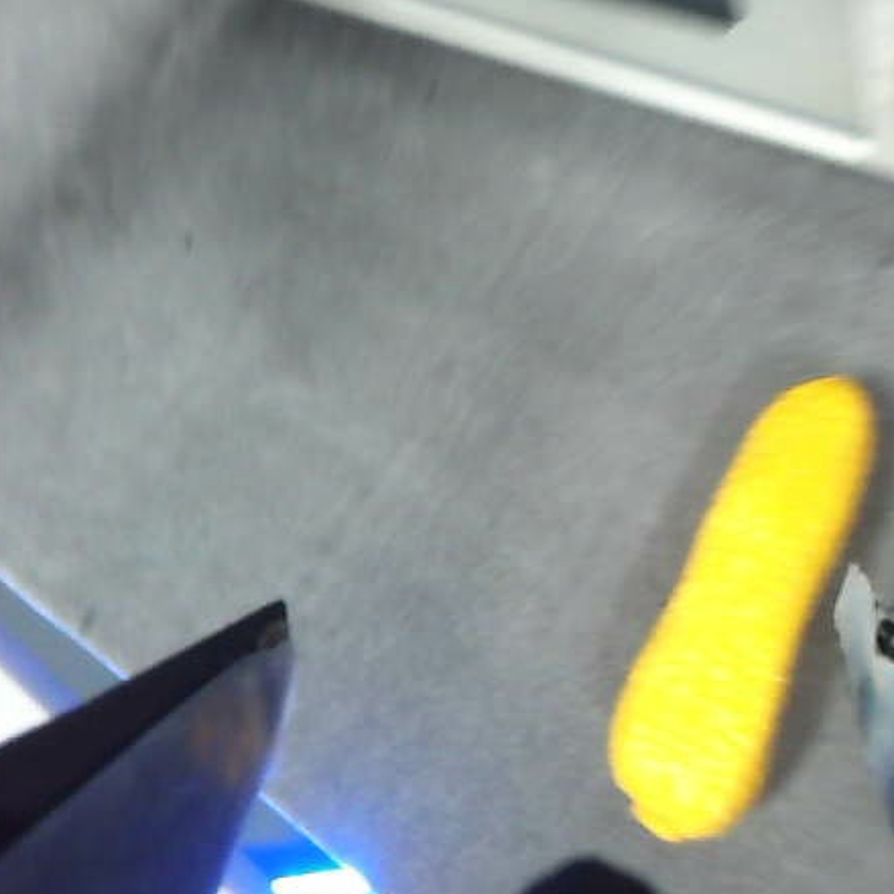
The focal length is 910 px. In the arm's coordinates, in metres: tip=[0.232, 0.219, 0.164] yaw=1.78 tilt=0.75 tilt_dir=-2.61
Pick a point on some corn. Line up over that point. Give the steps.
Corn: at (773, 543)
Going straight down, the gripper lands at: (712, 701)
Gap right in the picture ≈ 0.022 m
Gap up in the picture ≈ 0.041 m
Picture right, in the arm's axes = (cos(yaw), sin(yaw)) = (cos(1.78), sin(1.78)) = (-0.208, 0.978)
Picture up, in the arm's axes = (-sin(yaw), cos(yaw)) = (-0.978, -0.208)
Move = gap right × picture right + gap up × picture up = 0.022 × (-0.208, 0.978) + 0.041 × (-0.978, -0.208) = (-0.045, 0.013) m
Target = tip + move = (0.232, 0.219) + (-0.045, 0.013) = (0.187, 0.232) m
Distance to move = √((-0.045)² + 0.013²) = 0.047 m
Lined up to begin with (within 0.02 m)? 0.047 ≥ 0.02, so no
